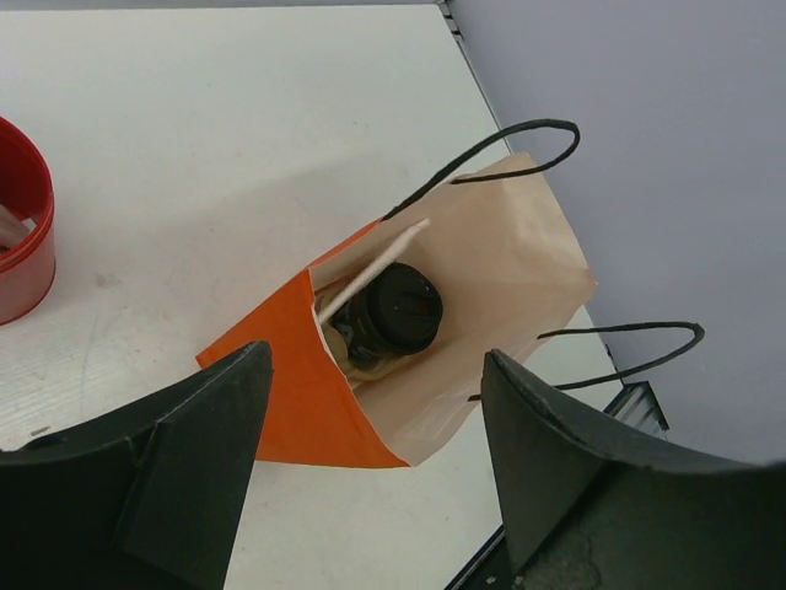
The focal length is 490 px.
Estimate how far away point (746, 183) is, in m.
0.625
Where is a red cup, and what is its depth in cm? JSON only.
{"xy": [26, 181], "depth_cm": 31.9}
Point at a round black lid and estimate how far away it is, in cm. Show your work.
Position in the image: (402, 300)
Opposite edges: (375, 277), (432, 340)
Size in the image = sqrt((432 - 375)^2 + (340 - 277)^2) = 85 px
Actual size ≈ 8.1 cm
Depth = focal length * actual size / size in the image = 490 * 8.1 / 85 = 46.7 cm
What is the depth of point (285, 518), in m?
0.455
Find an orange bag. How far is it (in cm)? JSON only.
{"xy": [500, 255], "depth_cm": 40.3}
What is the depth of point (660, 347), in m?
0.789
